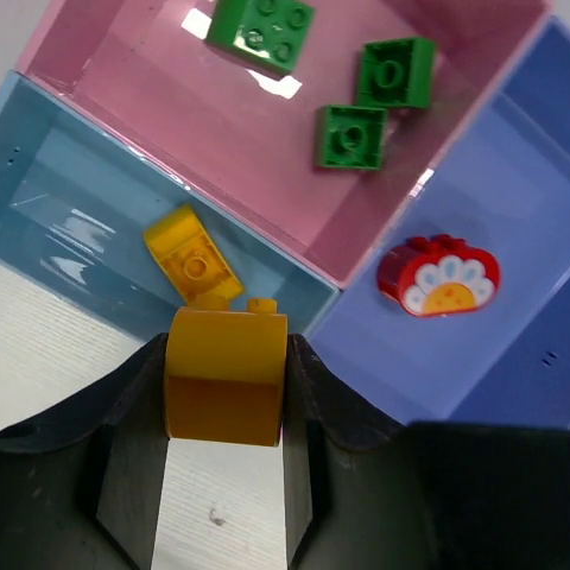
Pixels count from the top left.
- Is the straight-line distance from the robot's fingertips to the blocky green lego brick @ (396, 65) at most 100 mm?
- Nope
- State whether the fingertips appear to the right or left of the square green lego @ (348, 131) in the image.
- Left
